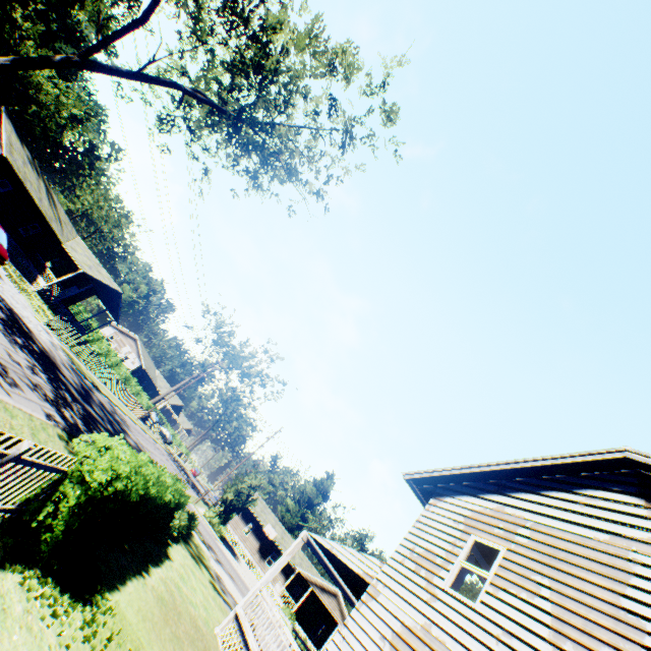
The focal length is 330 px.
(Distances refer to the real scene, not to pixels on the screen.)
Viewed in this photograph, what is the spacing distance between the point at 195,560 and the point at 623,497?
59.5ft

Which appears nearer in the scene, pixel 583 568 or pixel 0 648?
pixel 0 648

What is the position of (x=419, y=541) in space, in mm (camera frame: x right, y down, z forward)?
(2836, 6516, 9812)

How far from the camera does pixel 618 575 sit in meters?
6.31

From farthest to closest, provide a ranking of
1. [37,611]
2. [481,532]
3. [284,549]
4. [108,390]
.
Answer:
[284,549]
[108,390]
[481,532]
[37,611]

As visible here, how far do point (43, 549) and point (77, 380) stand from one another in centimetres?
1835

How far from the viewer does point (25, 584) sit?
4777mm

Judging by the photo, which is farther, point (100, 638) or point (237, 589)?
point (237, 589)

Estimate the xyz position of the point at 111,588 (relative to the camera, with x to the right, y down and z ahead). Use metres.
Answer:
(-4.61, 5.67, 7.02)

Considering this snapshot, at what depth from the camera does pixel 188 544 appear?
17703 mm

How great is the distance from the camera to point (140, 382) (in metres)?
62.4

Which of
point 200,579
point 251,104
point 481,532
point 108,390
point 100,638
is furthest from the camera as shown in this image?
point 108,390

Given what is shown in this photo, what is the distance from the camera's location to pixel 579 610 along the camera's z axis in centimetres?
620

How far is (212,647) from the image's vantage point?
10289 mm

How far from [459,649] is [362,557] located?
420 centimetres

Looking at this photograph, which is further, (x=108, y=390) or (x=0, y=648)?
(x=108, y=390)

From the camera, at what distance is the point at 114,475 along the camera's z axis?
18.6 ft

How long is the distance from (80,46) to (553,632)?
341ft

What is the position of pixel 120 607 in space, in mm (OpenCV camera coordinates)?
(-4300, 5921, 6828)

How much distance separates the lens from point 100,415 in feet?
63.1

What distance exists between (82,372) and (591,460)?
28720 millimetres

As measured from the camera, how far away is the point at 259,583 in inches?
494

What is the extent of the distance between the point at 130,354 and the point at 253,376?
81.4 feet
